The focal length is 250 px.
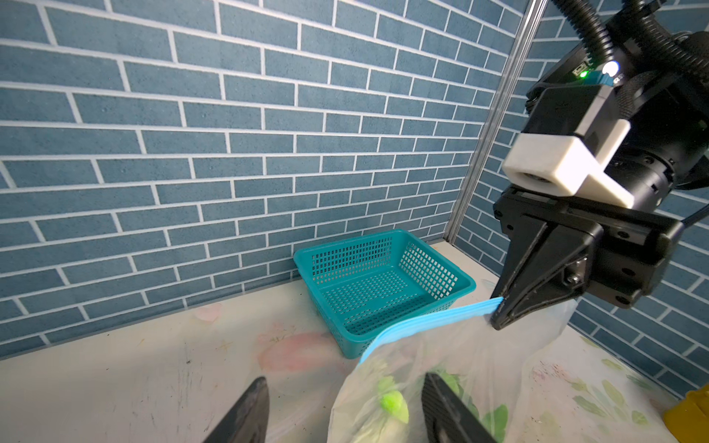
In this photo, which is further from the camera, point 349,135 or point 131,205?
point 349,135

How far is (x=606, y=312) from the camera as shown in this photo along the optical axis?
2.062 feet

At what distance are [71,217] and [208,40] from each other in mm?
329

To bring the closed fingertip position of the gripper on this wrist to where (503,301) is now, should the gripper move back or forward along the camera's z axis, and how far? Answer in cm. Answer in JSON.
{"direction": "forward", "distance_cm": 7.2}

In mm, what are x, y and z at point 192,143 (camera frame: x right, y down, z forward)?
(-255, -155, 416)

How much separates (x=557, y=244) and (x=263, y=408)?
0.614 feet

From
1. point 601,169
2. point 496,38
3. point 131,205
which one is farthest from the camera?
point 496,38

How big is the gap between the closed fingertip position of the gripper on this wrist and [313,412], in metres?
0.37

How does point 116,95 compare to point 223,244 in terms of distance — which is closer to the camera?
point 116,95

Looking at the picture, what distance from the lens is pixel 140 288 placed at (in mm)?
491

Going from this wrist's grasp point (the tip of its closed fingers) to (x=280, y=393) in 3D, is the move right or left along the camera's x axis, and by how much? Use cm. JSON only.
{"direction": "left", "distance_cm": 10.7}

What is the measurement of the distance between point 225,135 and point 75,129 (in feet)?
0.61

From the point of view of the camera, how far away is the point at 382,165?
0.65 meters

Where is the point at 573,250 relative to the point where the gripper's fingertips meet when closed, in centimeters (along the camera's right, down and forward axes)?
(14.1, -4.6, 5.8)

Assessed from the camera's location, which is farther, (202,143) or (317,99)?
(317,99)

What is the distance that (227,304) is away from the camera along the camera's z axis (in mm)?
559

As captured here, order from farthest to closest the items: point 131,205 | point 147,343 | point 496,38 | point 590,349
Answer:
point 496,38 → point 590,349 → point 147,343 → point 131,205

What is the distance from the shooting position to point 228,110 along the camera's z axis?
0.42 meters

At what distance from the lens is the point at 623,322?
1.993 ft

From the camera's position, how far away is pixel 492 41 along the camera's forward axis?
2.125 feet

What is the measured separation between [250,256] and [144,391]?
284 millimetres

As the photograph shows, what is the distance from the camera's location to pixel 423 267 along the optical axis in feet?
2.19

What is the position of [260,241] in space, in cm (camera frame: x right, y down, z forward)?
(-19.7, 0.0, 57.7)

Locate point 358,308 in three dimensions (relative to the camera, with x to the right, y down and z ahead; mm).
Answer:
(32, 149, 596)

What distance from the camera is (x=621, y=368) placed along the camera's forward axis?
558 mm

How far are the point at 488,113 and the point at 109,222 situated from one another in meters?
0.97

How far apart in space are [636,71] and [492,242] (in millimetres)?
770
